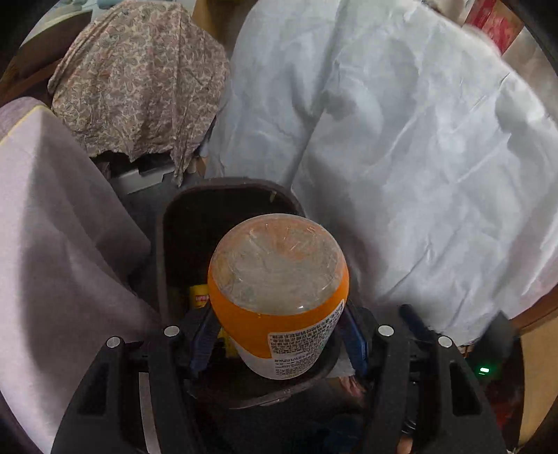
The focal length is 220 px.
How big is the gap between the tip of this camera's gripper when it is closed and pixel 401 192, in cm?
17.2

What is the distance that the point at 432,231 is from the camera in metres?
0.19

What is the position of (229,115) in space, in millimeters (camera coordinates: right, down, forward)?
(-116, -274, 429)

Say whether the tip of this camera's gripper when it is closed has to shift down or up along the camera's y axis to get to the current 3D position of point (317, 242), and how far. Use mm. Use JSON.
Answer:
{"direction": "up", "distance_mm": 31}

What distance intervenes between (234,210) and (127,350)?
0.996 ft

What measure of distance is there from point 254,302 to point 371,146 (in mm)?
226

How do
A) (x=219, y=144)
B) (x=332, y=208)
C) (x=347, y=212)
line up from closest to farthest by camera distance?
(x=347, y=212)
(x=332, y=208)
(x=219, y=144)

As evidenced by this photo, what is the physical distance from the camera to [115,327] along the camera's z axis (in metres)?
0.14

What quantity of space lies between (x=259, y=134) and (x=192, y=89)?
39.7 centimetres

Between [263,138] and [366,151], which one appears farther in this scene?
[263,138]

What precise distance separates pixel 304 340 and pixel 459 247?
21.4 cm

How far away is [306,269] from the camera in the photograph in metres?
0.08

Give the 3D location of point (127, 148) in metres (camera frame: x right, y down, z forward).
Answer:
(-0.503, -0.283, 0.537)

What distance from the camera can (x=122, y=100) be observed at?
1.334 feet

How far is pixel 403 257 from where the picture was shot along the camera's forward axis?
8.65 inches

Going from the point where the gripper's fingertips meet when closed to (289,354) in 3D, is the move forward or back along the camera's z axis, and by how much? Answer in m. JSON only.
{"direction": "back", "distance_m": 0.042}

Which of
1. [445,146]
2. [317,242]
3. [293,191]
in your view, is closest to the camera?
[317,242]

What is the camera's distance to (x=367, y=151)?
22.6 cm

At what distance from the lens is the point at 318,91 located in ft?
0.90

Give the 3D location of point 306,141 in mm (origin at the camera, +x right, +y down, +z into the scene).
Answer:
(46, -157, 339)

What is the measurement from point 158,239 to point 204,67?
0.62 metres

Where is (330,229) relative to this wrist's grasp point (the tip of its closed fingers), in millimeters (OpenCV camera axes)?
(80, -42, 199)

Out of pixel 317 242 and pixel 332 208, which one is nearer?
pixel 317 242

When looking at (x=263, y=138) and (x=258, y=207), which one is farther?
(x=263, y=138)

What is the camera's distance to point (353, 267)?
0.30 meters

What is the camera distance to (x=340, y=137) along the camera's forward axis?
25.1cm
